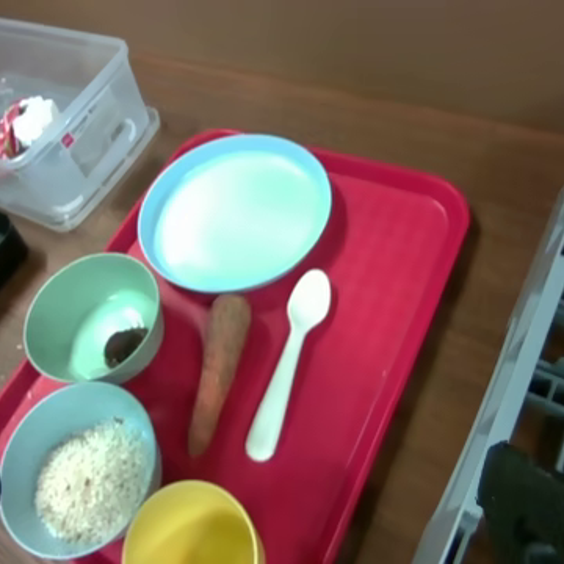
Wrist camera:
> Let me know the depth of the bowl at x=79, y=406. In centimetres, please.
39.0 cm
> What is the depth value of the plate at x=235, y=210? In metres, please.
0.497 m
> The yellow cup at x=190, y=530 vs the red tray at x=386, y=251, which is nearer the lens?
the yellow cup
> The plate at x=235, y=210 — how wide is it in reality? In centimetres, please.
18.4 cm
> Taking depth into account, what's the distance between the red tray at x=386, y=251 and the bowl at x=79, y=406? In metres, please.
0.282 m
